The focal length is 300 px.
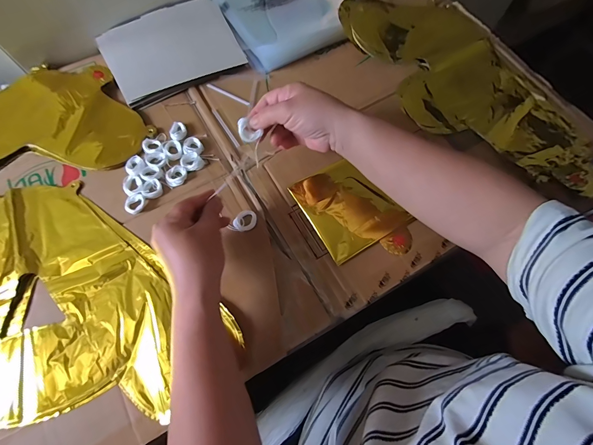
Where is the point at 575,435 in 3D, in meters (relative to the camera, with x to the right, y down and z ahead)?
(0.177, 0.135, 0.193)

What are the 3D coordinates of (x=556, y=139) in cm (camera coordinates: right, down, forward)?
(40.4, -12.9, 47.2)

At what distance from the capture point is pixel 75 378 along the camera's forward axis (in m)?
0.342

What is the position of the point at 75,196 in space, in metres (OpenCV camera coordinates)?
(-0.308, -0.036, 0.422)

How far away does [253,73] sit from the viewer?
50.8 cm

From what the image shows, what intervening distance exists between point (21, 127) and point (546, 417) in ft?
2.338

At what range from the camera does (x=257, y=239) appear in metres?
0.403

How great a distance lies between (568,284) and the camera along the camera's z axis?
0.240m

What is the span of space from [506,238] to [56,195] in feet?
1.826

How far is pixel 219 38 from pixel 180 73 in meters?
0.094

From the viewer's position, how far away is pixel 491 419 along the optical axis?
0.785 ft

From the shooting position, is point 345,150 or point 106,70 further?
point 106,70

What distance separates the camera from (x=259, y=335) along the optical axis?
0.358 m

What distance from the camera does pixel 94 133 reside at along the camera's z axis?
0.458 meters

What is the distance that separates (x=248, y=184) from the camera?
434 millimetres

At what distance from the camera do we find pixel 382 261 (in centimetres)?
40.4

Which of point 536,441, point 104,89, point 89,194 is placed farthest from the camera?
point 104,89

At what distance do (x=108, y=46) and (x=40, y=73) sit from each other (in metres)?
0.121

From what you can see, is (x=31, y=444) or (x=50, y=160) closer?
(x=31, y=444)

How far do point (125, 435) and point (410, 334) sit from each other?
1.423 ft

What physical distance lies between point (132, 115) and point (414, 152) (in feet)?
1.368

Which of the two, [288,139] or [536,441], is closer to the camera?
[536,441]

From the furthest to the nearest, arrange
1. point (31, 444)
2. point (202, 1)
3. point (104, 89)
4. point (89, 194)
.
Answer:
point (202, 1) → point (104, 89) → point (89, 194) → point (31, 444)
